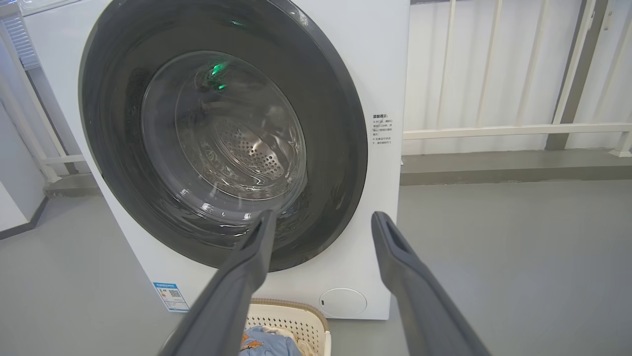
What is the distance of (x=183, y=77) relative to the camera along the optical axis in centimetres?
37.8

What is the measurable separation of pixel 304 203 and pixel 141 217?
31.4 cm

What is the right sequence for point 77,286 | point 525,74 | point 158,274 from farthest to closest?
point 525,74 > point 77,286 > point 158,274

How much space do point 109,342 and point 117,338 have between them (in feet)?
0.059

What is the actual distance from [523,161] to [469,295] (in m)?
0.921

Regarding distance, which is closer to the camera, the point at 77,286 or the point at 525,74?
the point at 77,286

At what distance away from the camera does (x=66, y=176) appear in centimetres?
141.8

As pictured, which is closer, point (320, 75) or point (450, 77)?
point (320, 75)

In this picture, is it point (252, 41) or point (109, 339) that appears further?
point (109, 339)

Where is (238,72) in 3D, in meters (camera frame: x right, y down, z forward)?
(-0.117, -0.158, 0.366)

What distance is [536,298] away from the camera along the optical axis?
57.0 centimetres

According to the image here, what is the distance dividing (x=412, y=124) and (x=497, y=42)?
1.589 ft

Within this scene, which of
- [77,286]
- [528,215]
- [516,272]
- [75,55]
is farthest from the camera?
[528,215]

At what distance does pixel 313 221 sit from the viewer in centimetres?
39.9

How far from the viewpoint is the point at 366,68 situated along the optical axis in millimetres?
330

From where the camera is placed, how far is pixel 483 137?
126.0 centimetres

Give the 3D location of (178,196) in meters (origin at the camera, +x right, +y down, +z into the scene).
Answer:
(-0.259, 0.037, 0.455)

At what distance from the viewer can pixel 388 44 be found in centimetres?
31.5

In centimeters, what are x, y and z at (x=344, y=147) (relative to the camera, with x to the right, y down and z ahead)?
(4.0, -4.0, 33.7)

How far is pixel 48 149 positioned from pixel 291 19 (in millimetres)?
1851

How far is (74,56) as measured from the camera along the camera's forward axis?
0.363m

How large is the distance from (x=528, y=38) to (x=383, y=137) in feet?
3.815

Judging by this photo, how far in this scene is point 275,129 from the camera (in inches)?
16.49
